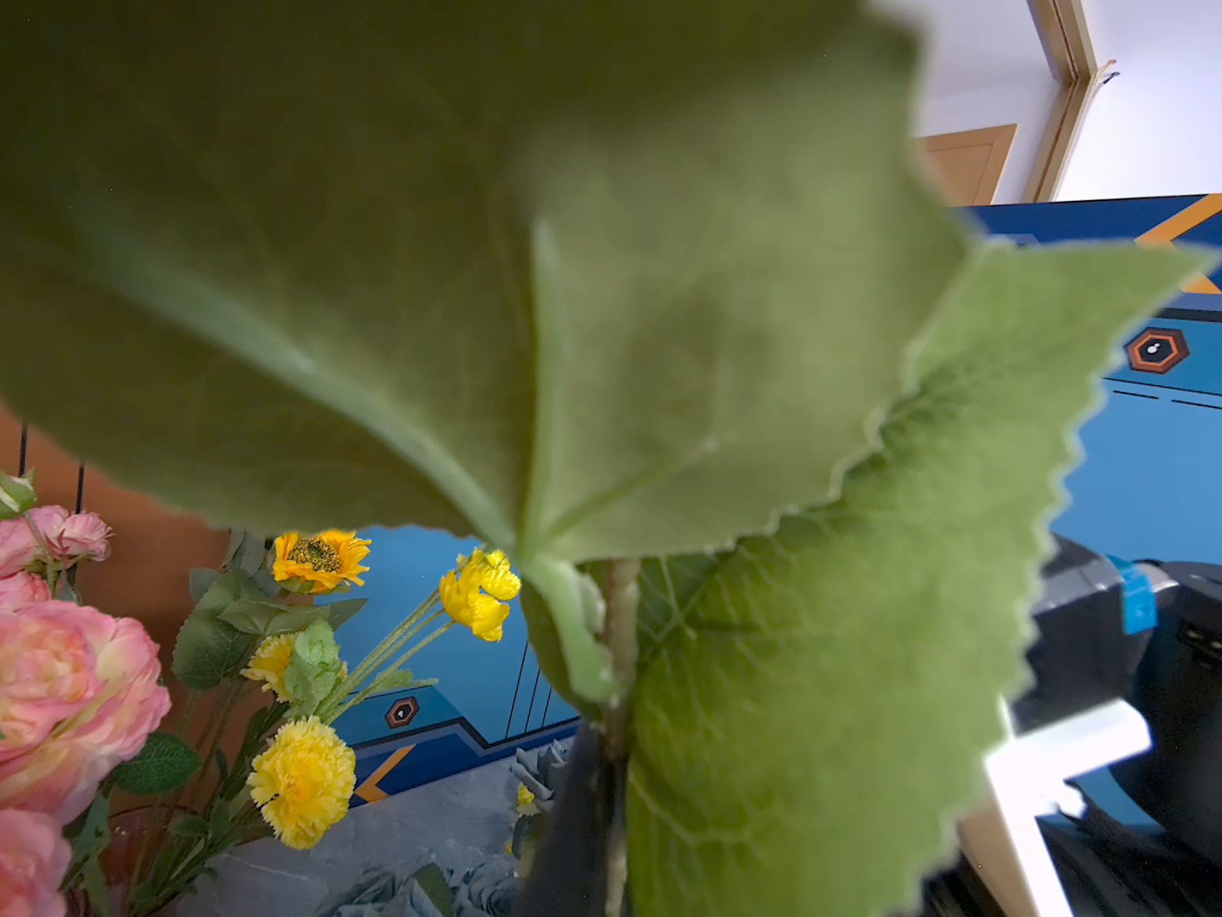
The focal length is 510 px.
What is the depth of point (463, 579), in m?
0.375
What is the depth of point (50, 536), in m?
0.360
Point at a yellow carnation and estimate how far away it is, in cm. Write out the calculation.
Position in the image: (302, 781)
Edges: (270, 746), (339, 820)
Span in pixels = √((339 − 270)² + (820 − 746)²) = 101 px
Actual span ≈ 6.5 cm
Distance = focal length × actual span / span in pixels = 510 × 6.5 / 101 = 32.8 cm
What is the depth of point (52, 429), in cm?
5.3
